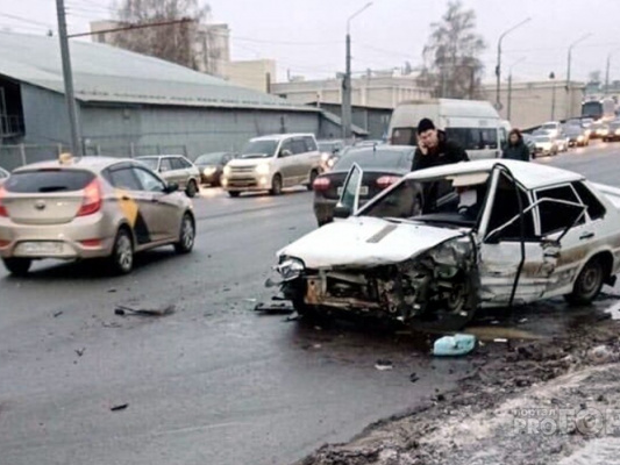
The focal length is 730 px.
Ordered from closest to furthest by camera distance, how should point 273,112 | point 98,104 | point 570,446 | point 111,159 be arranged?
point 570,446, point 111,159, point 98,104, point 273,112

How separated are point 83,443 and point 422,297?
3.24 meters

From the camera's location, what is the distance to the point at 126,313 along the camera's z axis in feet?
25.7

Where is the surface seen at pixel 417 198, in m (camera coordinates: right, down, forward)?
(1.15, -0.37, 7.88)

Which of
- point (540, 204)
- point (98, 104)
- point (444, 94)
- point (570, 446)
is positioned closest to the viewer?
point (570, 446)

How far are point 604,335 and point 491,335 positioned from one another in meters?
1.00

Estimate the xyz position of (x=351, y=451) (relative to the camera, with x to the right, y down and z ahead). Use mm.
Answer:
(241, 1261, 4229)

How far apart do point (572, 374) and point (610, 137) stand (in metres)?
67.0

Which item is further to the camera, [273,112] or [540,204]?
[273,112]

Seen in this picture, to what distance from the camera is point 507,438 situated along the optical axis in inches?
168

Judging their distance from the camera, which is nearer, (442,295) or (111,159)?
(442,295)

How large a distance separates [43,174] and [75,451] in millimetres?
6490

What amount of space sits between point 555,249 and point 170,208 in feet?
21.1

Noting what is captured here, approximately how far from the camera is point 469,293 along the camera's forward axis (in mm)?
6726

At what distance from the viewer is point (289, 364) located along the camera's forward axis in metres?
6.00

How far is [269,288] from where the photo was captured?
29.1 ft

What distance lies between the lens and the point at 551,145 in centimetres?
5067

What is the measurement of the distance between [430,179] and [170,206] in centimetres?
524

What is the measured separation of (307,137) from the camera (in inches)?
1069

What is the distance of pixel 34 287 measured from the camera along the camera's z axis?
9.34 metres

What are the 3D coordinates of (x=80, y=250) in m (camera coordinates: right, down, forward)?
(-3.05, 0.24, 9.76)

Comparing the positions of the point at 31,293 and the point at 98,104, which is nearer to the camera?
the point at 31,293

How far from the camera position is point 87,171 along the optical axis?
10.0 m
